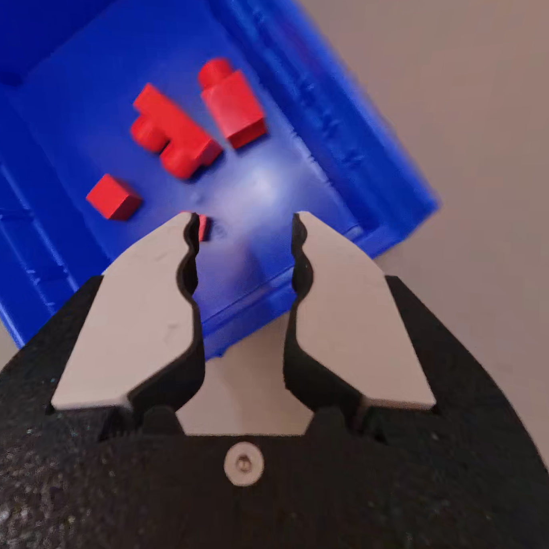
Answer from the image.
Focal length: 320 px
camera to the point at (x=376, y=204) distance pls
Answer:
Depth: 194 mm.
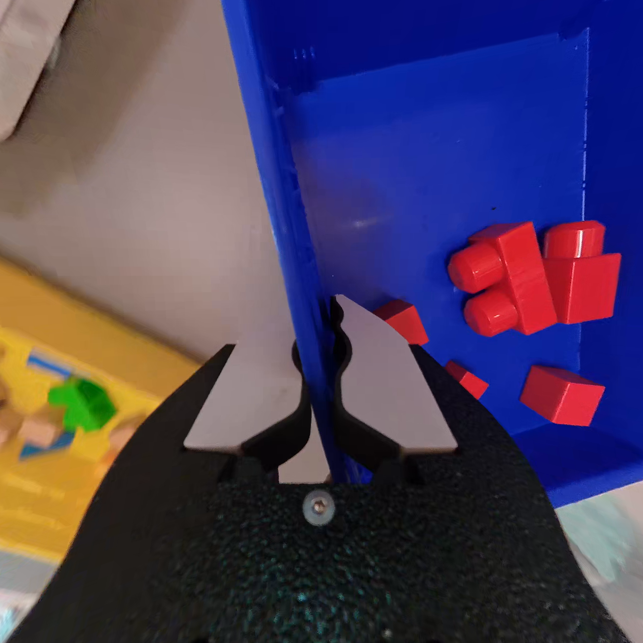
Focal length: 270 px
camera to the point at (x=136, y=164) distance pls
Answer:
Depth: 260 mm.
